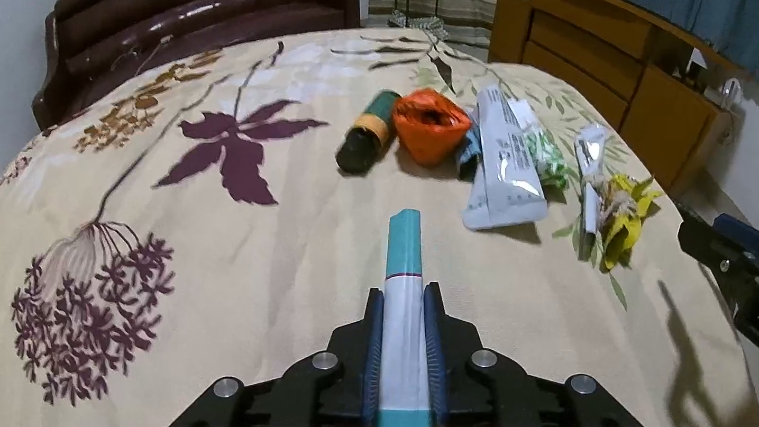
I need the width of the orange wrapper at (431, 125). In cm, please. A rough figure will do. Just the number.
4
